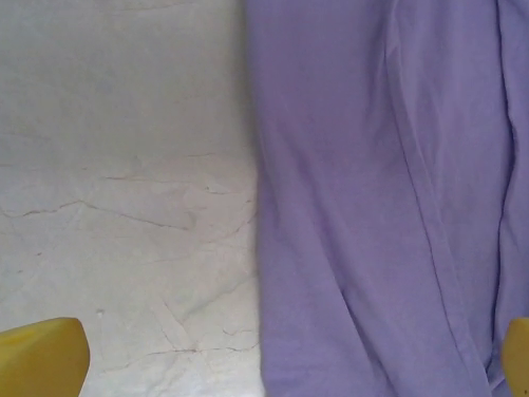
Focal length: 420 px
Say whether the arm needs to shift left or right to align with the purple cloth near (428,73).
right
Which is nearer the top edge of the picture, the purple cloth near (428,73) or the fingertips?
the purple cloth near (428,73)
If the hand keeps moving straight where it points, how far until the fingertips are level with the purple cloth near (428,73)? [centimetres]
approximately 21.8 cm
